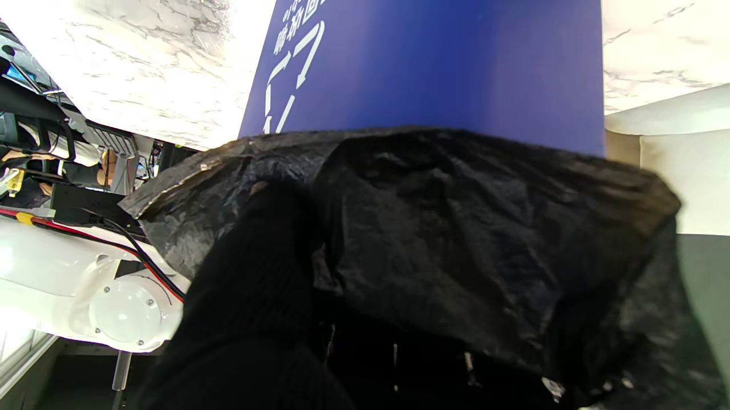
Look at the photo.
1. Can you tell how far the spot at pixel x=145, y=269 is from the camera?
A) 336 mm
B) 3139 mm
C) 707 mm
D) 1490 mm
A
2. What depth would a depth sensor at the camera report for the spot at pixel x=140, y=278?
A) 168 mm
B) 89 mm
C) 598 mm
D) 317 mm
D
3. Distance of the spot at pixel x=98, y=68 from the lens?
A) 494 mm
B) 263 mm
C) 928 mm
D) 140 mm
A
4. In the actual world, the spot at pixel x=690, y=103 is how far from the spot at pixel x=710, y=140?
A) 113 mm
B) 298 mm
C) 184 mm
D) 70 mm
D
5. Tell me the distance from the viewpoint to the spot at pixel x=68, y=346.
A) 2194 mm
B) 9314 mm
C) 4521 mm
C
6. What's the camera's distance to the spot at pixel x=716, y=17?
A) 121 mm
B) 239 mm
B
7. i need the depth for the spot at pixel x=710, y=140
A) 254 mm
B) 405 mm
B
